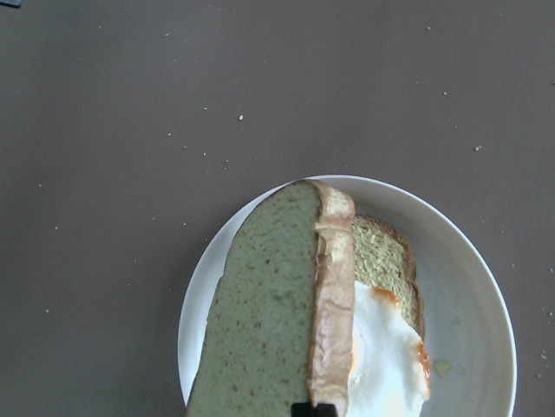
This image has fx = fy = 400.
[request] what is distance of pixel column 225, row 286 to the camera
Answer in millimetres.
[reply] 173 mm
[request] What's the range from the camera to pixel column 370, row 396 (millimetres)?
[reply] 206 mm
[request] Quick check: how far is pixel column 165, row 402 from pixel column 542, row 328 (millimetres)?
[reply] 255 mm
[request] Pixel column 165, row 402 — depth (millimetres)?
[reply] 300 mm
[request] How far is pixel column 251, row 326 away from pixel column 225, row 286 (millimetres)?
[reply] 24 mm
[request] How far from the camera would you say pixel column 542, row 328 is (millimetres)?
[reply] 213 mm
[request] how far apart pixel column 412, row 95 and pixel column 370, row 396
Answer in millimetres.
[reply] 193 mm
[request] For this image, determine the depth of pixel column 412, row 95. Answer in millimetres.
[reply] 277 mm
